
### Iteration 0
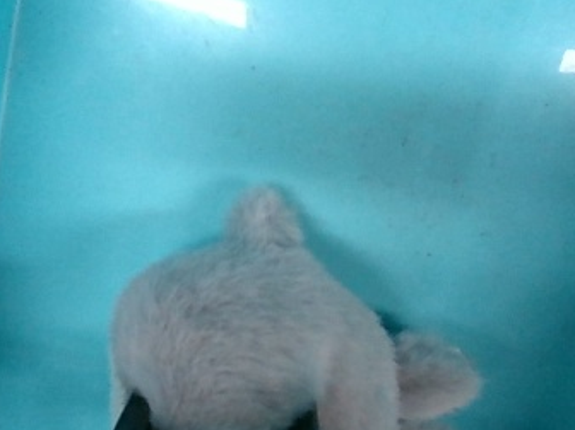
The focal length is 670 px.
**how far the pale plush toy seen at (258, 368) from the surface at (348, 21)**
approximately 9.8 centimetres


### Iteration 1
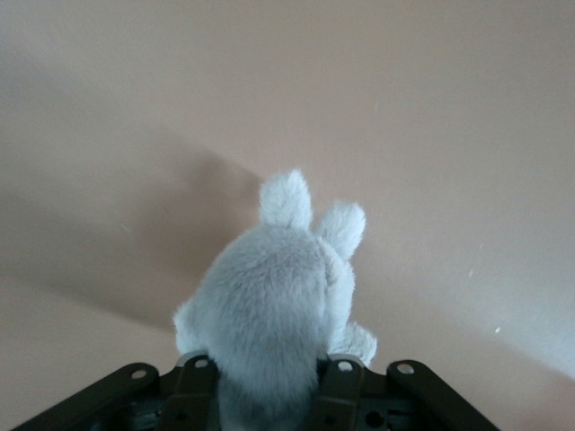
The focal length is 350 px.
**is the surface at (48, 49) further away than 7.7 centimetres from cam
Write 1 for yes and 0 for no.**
1

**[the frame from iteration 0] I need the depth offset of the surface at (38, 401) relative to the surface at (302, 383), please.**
approximately 6.5 centimetres

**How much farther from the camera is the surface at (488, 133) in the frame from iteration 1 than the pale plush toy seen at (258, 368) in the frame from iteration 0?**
12.7 centimetres

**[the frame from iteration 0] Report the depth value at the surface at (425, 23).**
approximately 18.4 centimetres

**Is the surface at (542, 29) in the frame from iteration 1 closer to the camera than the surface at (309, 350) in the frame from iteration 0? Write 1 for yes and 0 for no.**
0

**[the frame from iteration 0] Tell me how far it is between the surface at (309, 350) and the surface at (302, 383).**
approximately 0.8 centimetres

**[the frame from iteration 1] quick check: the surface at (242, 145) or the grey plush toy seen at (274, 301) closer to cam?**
the grey plush toy seen at (274, 301)

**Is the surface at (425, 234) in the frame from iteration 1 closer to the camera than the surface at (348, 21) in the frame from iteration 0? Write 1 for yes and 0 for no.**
0

